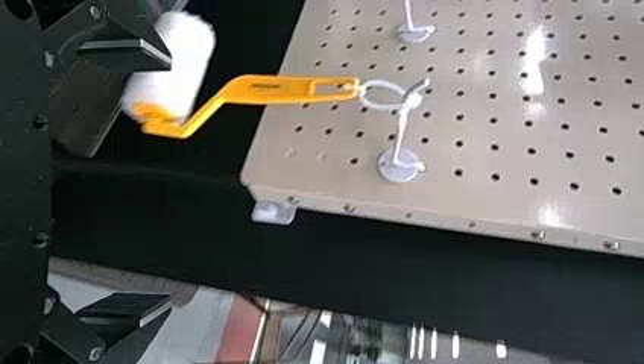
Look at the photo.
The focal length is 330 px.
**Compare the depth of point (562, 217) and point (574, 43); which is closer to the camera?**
That's point (562, 217).

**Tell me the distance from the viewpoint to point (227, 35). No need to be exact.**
It's roughly 50 centimetres from the lens.

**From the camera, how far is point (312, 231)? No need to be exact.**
It's about 33 centimetres away.

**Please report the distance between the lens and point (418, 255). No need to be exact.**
Roughly 31 centimetres from the viewpoint.

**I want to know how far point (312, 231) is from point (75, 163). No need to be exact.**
Around 25 centimetres.

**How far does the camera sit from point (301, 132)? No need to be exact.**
31 centimetres from the camera.

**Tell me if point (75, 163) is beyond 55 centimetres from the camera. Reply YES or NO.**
NO.

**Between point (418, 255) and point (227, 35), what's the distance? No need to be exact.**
My estimate is 42 centimetres.

